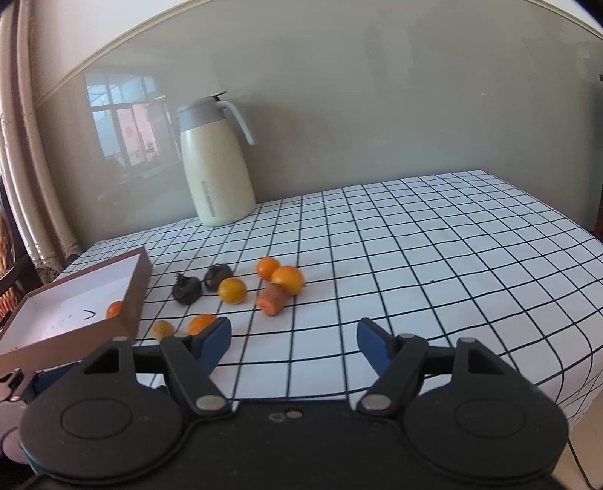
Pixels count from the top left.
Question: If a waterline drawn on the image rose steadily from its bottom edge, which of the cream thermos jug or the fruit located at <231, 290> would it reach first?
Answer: the fruit

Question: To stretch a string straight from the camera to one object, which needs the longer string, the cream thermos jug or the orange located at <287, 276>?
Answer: the cream thermos jug

